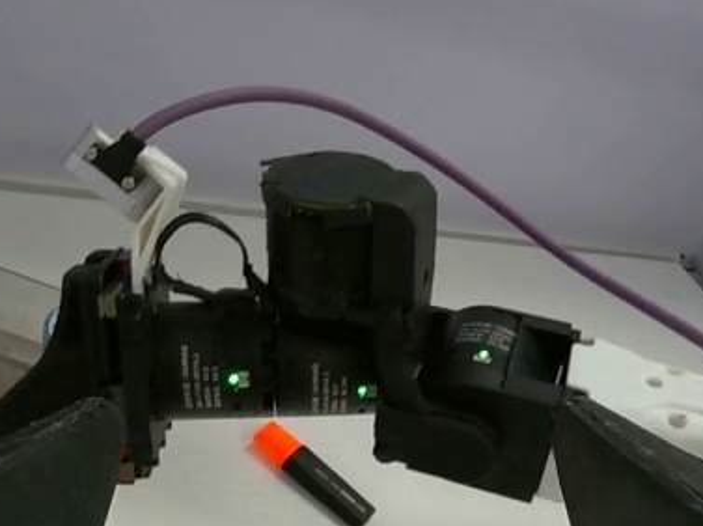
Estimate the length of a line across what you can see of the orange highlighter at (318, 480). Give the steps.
Actual size ≈ 10.5 cm
Opposite edges: (260, 429), (365, 521)
Size in the image = √((365 - 260)² + (521 - 429)²) = 140 px
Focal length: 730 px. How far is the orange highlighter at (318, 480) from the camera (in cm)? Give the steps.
Depth = focal length × actual size / size in the image = 730 × 10.5 / 140 = 54.8 cm
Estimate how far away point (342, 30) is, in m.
0.71
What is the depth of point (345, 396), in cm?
33.4
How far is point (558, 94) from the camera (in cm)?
82.4
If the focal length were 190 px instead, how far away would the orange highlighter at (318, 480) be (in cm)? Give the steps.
Depth = focal length × actual size / size in the image = 190 × 10.5 / 140 = 14.2 cm
